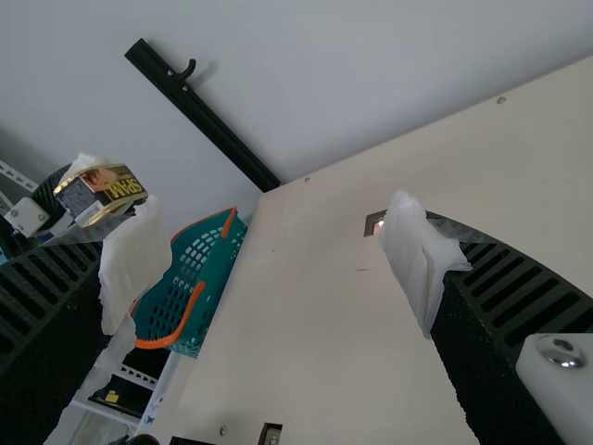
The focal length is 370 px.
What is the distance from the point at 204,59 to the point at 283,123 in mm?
223

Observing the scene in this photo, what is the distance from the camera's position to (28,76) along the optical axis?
3.100ft

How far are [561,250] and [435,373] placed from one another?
20.5cm

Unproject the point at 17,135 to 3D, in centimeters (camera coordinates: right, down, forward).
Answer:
(-89.9, -27.7, 115.5)

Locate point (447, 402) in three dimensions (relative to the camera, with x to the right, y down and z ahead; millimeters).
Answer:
(167, 202, 403)

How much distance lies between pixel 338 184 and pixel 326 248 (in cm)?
17.0

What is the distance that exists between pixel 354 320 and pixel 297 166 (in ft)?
1.675

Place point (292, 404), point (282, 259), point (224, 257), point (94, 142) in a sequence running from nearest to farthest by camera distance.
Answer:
point (292, 404)
point (282, 259)
point (224, 257)
point (94, 142)

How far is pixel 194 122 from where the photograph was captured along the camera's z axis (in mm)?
867

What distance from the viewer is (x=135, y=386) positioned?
4.420 feet

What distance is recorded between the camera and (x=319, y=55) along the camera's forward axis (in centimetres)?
72.1

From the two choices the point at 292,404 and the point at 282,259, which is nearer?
the point at 292,404

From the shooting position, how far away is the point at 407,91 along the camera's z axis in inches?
28.79

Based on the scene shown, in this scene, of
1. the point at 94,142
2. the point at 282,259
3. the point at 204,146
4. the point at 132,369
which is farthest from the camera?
the point at 132,369

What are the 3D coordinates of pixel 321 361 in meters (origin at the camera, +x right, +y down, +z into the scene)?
(0.035, 0.208, 0.544)

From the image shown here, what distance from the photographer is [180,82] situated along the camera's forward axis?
81.1 cm

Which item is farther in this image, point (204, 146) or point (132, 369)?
point (132, 369)

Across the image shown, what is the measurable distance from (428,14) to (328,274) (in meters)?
0.483

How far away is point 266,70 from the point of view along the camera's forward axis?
77.4cm

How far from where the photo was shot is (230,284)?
835 mm

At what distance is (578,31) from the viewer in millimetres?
585

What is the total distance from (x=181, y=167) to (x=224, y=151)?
220 millimetres

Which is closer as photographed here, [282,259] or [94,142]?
[282,259]
